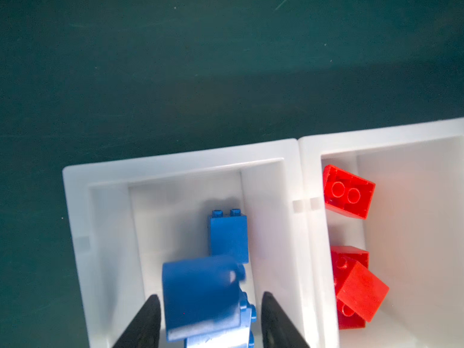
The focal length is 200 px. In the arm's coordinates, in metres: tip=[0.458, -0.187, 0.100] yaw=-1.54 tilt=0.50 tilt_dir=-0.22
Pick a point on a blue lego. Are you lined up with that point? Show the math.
Blue lego: at (228, 227)
Spot straight below the gripper: (207, 292)
Error right in the picture ≈ 0.025 m
Error up in the picture ≈ 0.013 m
Picture right, in the arm's axes = (cos(yaw), sin(yaw)) = (cos(-1.54), sin(-1.54)) = (0.031, -1.000)
Picture up, in the arm's axes = (-sin(yaw), cos(yaw)) = (1.000, 0.031)
Move = error right × picture right + error up × picture up = 0.025 × (0.031, -1.000) + 0.013 × (1.000, 0.031) = (0.014, -0.025) m
Target = tip + move = (0.458, -0.187) + (0.014, -0.025) = (0.472, -0.212) m
Length of the move = √(0.014² + (-0.025)²) = 0.029 m
Lined up (within 0.02 m)? 0.029 ≥ 0.02, so no
